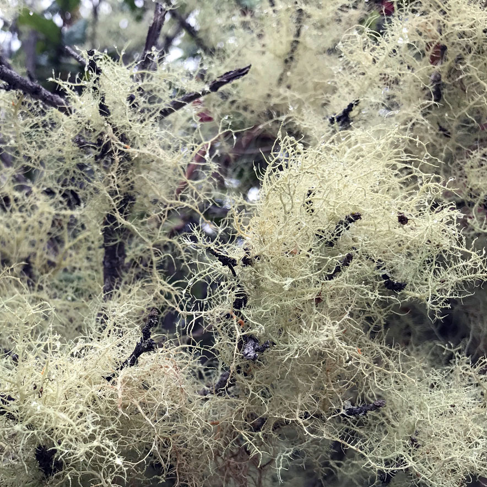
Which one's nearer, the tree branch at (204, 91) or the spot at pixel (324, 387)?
The spot at pixel (324, 387) is closer.

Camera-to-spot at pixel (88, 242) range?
It's about 0.479 meters away.

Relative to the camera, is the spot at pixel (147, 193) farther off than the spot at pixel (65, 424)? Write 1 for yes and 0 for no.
1

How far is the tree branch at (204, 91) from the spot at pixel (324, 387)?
Around 0.171 meters.

